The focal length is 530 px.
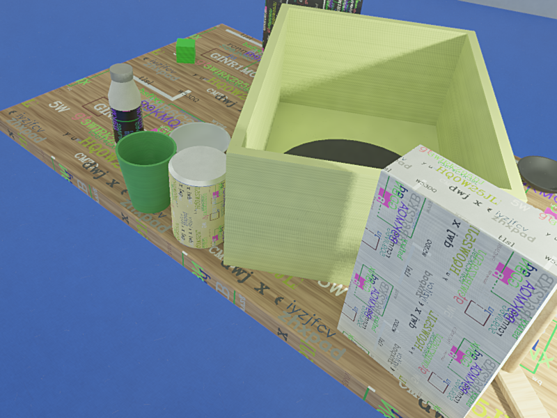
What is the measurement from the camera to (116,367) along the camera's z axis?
1467 mm

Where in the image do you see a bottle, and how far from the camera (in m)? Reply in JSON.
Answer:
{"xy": [124, 102], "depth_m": 0.724}

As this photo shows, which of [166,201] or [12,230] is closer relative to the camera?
[166,201]

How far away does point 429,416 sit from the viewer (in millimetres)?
523

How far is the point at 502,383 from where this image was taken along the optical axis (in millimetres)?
546

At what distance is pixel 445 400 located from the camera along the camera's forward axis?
20.07 inches

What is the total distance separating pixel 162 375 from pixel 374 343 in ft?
3.46

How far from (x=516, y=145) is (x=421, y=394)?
2.21 metres

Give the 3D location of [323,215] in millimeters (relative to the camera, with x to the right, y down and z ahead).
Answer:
(48, 7, 568)

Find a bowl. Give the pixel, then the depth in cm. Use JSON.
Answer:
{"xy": [539, 173], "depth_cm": 83.6}

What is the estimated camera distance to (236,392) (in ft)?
4.74

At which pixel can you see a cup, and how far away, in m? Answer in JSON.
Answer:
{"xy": [147, 178], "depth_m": 0.648}

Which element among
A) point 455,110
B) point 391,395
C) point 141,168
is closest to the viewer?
point 391,395

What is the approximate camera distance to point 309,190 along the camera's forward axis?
54.8cm

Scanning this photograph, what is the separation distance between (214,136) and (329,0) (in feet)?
0.97

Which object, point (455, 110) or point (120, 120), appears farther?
point (455, 110)

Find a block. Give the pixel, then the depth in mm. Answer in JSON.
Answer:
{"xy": [186, 51], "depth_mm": 989}

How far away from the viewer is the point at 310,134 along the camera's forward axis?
861 mm

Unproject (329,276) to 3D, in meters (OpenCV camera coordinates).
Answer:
(0.061, 0.080, 0.631)

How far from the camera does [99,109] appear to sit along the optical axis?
86.6 centimetres

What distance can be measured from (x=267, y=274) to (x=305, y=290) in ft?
0.16
